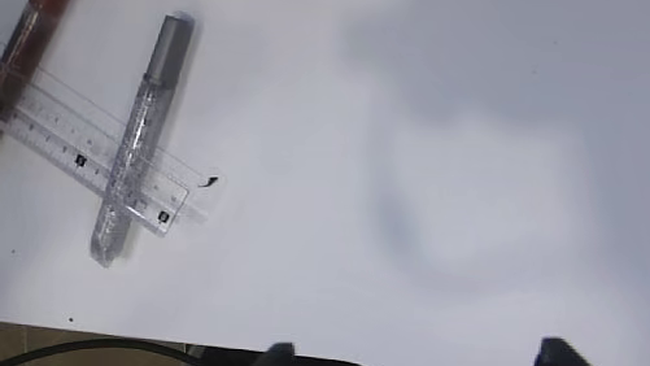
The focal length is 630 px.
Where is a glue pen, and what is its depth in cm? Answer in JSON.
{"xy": [157, 87], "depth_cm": 30.4}
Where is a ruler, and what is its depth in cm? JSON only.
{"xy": [68, 138], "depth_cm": 32.1}
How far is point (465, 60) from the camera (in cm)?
29.2
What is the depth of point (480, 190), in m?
0.30
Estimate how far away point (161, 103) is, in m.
0.31
